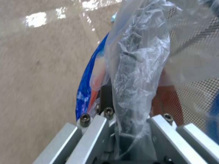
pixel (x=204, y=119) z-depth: 8.1 in
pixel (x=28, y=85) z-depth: 15.0 in
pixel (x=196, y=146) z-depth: 2.8 in
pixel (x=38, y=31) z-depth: 17.4 in
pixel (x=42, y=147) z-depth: 13.5 in
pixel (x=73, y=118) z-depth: 15.8 in
